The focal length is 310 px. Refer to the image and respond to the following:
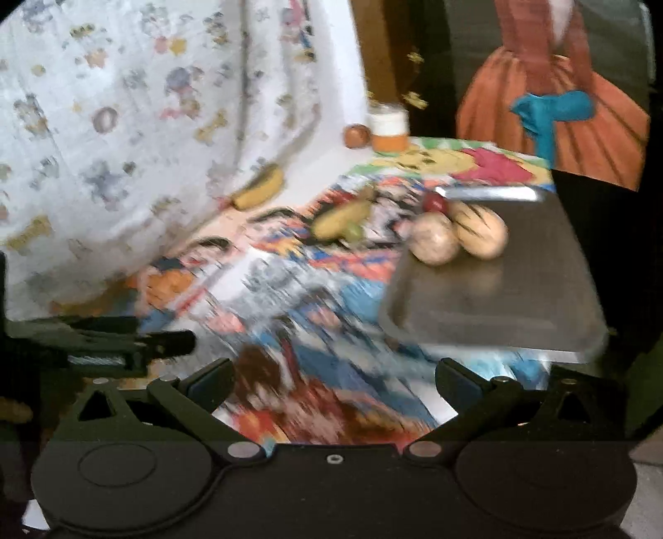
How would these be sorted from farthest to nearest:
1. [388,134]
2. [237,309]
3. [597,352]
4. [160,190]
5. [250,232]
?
[388,134] > [250,232] > [160,190] > [237,309] > [597,352]

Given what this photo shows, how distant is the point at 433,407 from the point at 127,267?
0.405m

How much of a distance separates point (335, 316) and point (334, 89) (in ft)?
2.068

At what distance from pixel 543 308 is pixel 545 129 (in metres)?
0.716

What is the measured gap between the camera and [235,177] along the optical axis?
19.00 inches

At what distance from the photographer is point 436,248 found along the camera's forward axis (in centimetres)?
29.4

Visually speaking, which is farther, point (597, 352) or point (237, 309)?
point (237, 309)

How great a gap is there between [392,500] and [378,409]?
0.573ft

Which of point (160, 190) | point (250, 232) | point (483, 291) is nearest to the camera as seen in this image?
point (483, 291)

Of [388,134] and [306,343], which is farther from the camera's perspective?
[388,134]

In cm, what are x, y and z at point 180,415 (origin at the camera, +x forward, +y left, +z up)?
(6.3, 3.7, -3.1)

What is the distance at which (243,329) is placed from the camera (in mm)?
287

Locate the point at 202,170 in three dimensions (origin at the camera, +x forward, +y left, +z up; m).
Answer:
(0.413, 0.198, 0.174)

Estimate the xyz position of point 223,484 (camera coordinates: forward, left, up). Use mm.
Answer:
(43, 19, -34)

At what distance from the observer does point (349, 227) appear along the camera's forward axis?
372 mm

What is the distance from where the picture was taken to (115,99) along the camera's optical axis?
0.261 m

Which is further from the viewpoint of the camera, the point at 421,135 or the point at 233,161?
the point at 421,135

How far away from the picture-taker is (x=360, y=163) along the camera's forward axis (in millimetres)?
601

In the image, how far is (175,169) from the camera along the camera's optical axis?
37.3cm

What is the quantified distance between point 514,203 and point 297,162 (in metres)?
0.441

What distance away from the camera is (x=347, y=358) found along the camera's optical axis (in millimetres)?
244

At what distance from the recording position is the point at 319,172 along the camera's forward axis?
1.965 feet

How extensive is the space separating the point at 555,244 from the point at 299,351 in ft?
0.991
